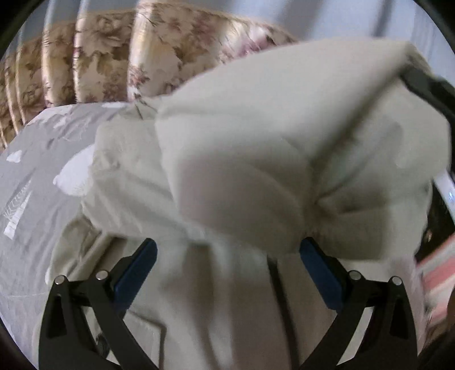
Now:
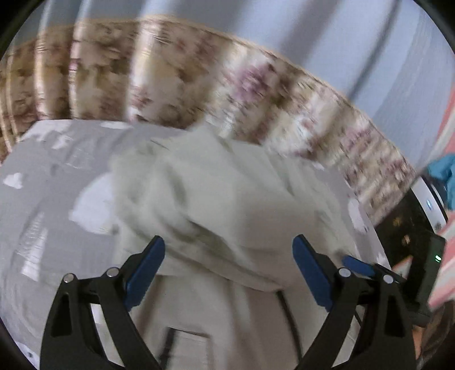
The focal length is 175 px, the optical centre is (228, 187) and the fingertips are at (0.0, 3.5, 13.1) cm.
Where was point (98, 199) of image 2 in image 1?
[82, 164]
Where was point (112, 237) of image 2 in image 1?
[84, 195]
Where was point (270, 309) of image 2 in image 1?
[261, 290]
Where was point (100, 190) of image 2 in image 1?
[86, 156]
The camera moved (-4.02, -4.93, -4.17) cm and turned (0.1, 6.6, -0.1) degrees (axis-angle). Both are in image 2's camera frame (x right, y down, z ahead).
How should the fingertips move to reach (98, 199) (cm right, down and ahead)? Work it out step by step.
Match in image 1: (82, 164)
Lens distortion: too large to triangulate
Depth by eye ≈ 19.6 cm
Right of the camera ≈ -18.2 cm
Down from the camera ≈ 1.7 cm
Offset = (right, down, depth) - fingertips = (-18.2, 1.7, 19.6) - (0.0, 3.5, 13.1) = (-18.2, -1.8, 6.5) cm
Between the fingers? no
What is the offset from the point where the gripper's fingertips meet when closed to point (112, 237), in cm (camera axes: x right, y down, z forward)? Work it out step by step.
Match in image 1: (84, 195)
Lens distortion: too large to triangulate
Depth by eye ≈ 17.3 cm
Right of the camera ≈ -14.1 cm
Down from the camera ≈ 6.1 cm
Offset = (right, down, depth) - fingertips = (-14.1, 6.1, 17.3) - (0.0, 3.5, 13.1) = (-14.1, 2.6, 4.2) cm
Between the fingers? no
